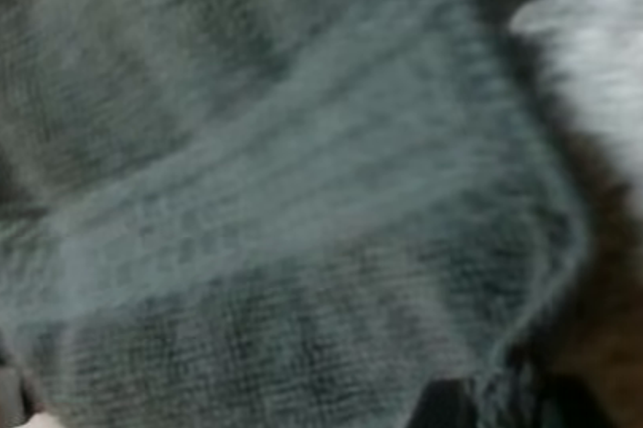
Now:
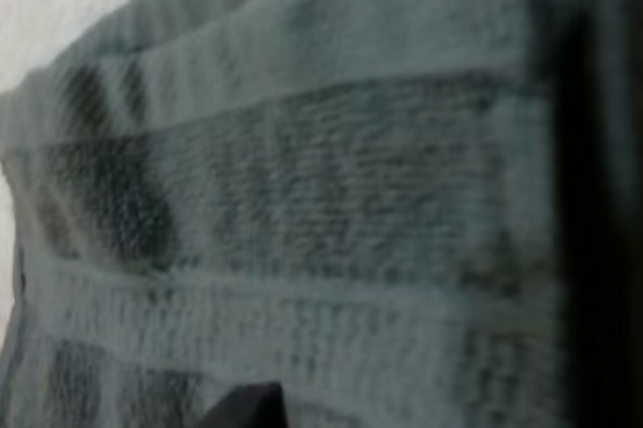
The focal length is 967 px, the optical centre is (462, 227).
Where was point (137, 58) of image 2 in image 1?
out of view
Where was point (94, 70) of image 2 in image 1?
out of view
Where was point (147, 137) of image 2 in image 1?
out of view
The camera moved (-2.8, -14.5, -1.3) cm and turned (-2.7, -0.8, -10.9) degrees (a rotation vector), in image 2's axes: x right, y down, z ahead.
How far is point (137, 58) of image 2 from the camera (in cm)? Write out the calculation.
Match in image 1: out of view, so can't triangulate
Depth by eye ~ 18.8 cm
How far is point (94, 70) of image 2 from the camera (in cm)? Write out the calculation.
Match in image 1: out of view, so can't triangulate
Depth by eye ~ 19.8 cm
